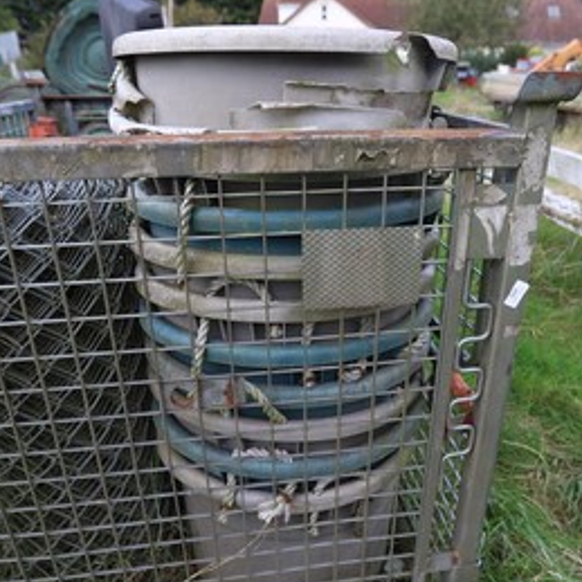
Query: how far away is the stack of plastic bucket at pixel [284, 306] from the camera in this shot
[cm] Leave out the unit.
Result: 118.9
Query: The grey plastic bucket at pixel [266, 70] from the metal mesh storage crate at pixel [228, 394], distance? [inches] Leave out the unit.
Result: 19.8
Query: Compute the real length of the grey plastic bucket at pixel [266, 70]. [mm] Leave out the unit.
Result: 492
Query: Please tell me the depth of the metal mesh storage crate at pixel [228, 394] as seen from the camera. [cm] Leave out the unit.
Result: 127.6
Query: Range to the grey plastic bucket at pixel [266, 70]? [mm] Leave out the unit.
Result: 1137
